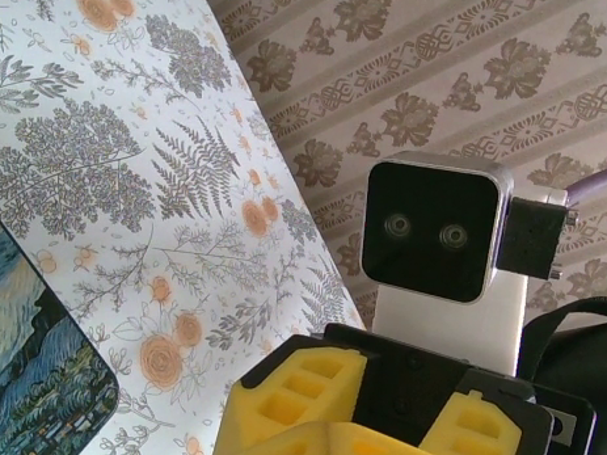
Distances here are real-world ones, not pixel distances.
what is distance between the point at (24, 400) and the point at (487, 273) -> ~183 mm
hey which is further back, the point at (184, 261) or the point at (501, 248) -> the point at (184, 261)
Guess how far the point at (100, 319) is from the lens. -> ~338 mm
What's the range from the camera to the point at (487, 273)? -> ~152 mm
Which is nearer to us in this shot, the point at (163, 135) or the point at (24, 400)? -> the point at (24, 400)
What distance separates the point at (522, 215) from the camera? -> ~150 mm
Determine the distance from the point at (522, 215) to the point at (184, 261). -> ~325 mm
